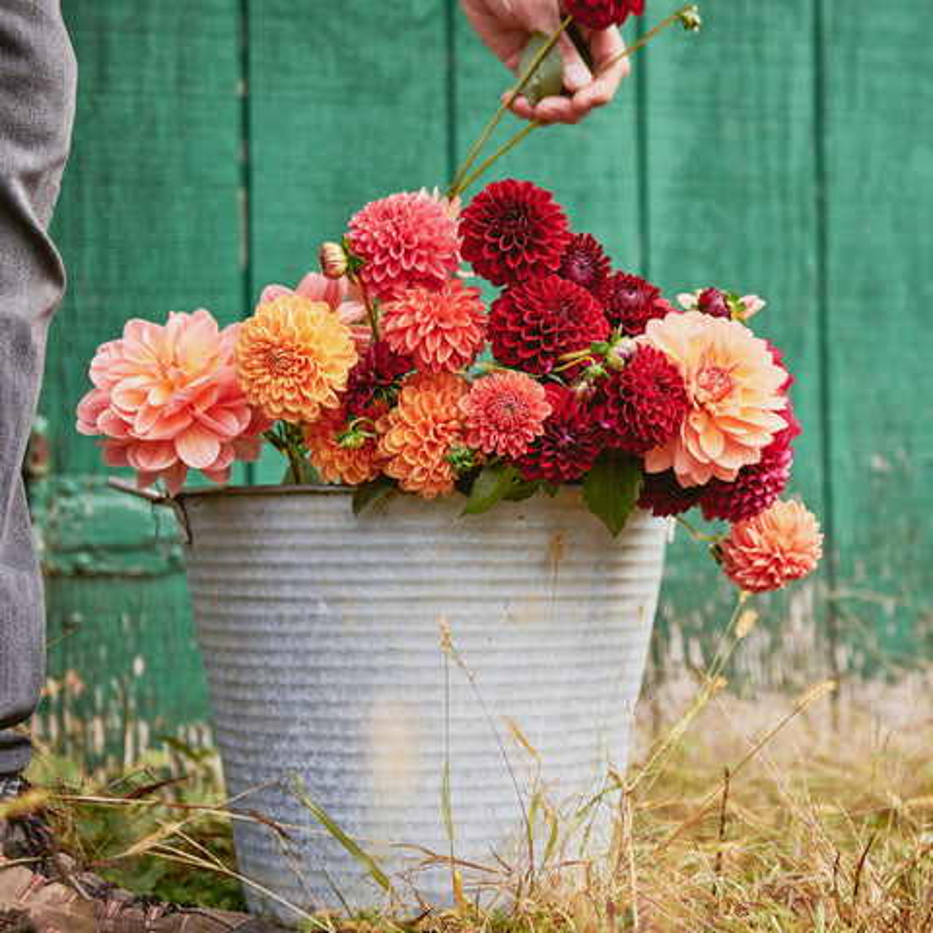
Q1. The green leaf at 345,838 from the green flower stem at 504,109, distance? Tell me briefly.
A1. I'd say 0.63 meters.

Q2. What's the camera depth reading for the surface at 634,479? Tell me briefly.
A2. It's roughly 1.37 meters from the lens.

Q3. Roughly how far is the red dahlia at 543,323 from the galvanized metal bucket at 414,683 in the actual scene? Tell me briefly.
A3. Close to 0.30 meters.

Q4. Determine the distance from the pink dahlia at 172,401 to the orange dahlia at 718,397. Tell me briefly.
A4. Just about 0.42 meters.

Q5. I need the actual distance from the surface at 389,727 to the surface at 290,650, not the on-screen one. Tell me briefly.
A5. approx 0.10 meters

